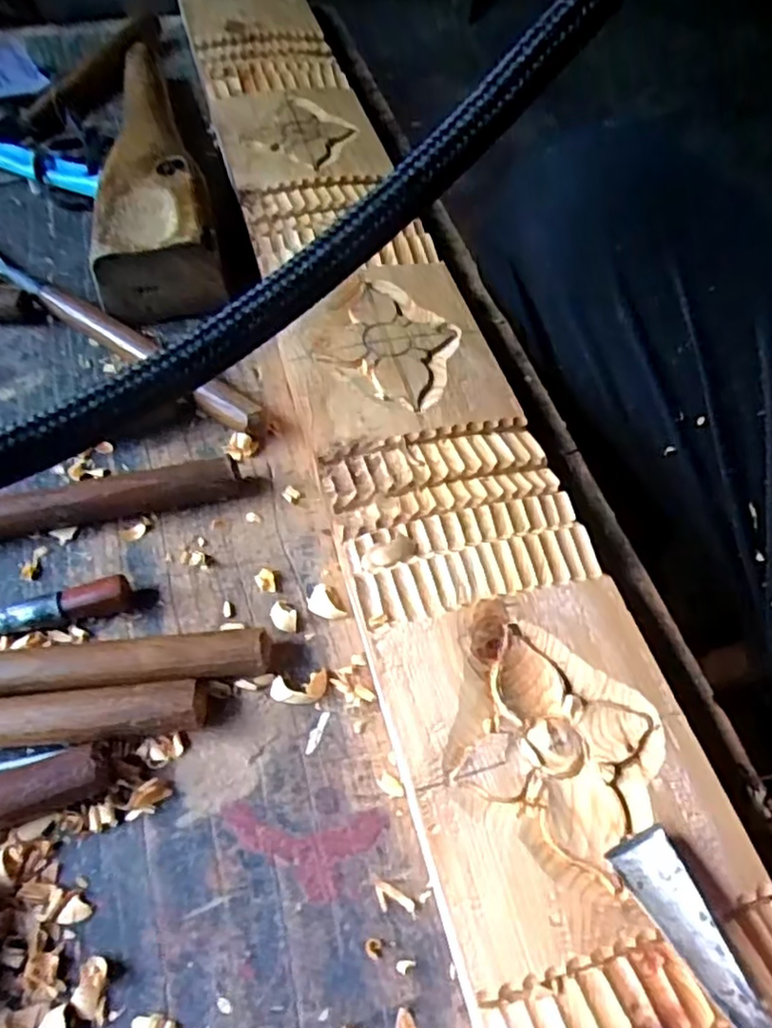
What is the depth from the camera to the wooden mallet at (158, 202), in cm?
42.7
